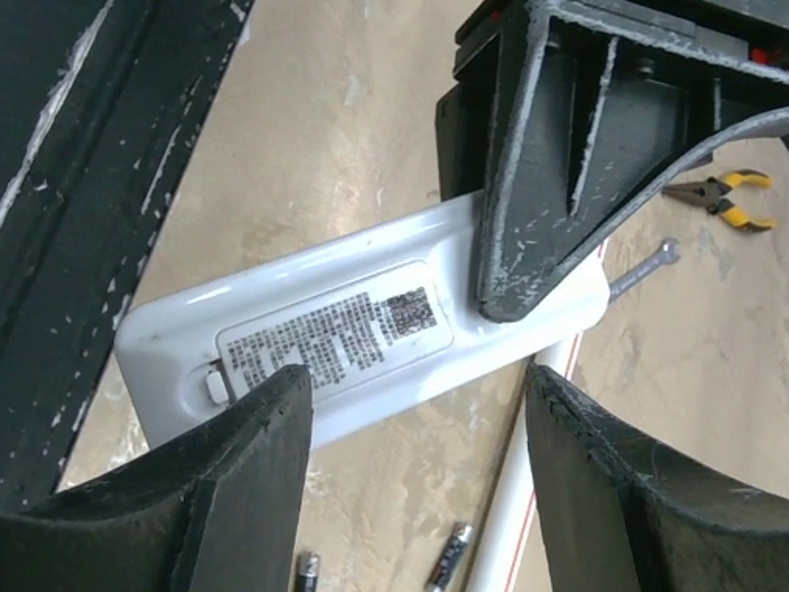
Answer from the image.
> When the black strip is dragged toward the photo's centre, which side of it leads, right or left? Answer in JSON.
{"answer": "right"}
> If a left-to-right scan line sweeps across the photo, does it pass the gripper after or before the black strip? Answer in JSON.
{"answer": "after"}
